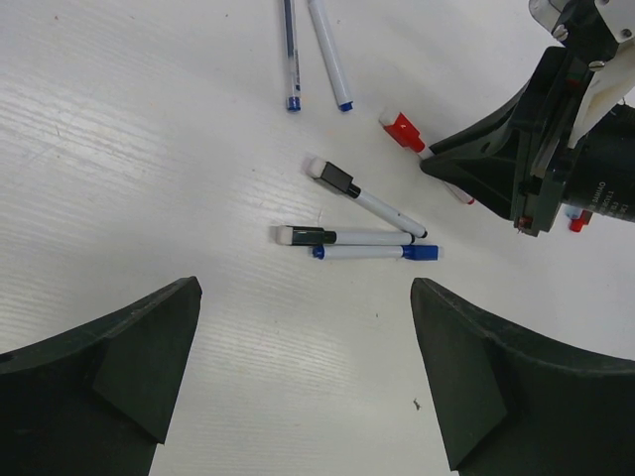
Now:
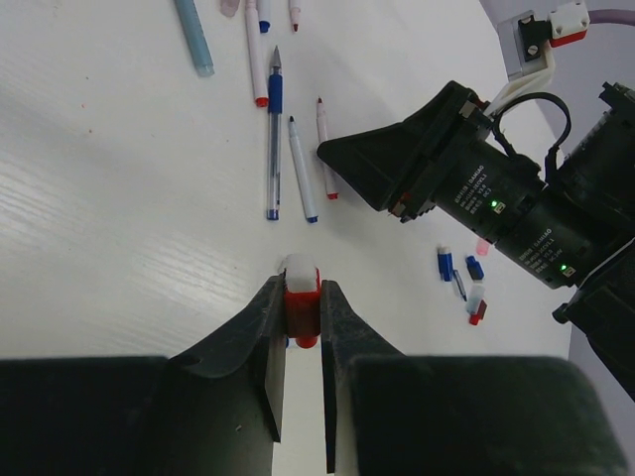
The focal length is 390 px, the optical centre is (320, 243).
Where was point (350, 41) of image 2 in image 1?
out of view
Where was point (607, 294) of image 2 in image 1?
moved
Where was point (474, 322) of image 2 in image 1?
[577, 229]
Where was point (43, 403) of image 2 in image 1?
on the gripper
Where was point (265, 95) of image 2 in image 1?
out of view
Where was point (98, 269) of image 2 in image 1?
[93, 176]
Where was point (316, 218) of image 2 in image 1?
[350, 105]
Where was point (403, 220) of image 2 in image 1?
moved
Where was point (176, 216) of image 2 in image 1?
[173, 113]
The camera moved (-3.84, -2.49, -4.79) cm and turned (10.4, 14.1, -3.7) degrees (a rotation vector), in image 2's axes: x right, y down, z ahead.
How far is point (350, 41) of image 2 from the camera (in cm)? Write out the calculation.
In image 1: out of view, so can't triangulate
Estimated depth ≈ 36.5 cm
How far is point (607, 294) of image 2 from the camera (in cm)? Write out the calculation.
In image 1: it moved, so can't triangulate
Estimated depth ≈ 21.8 cm
